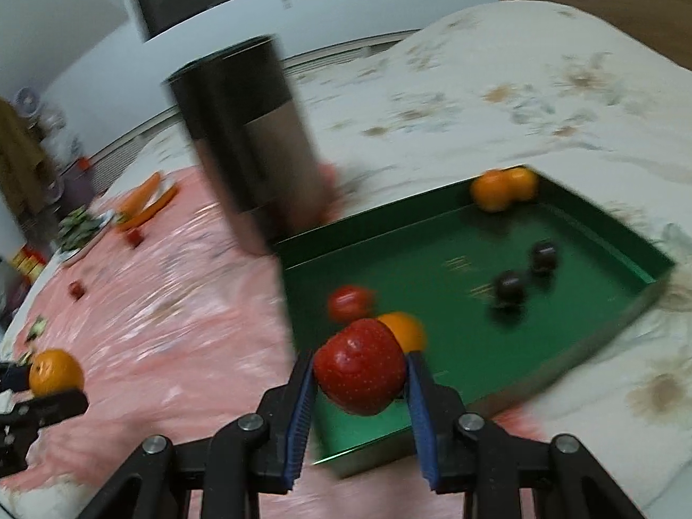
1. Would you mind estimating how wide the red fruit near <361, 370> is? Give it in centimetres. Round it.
3 centimetres
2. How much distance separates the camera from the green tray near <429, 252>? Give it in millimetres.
297 millimetres
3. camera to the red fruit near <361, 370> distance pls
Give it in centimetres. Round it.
10 centimetres
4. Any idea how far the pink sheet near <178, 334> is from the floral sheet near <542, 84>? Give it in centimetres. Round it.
73 centimetres
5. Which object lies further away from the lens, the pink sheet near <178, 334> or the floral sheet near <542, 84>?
the floral sheet
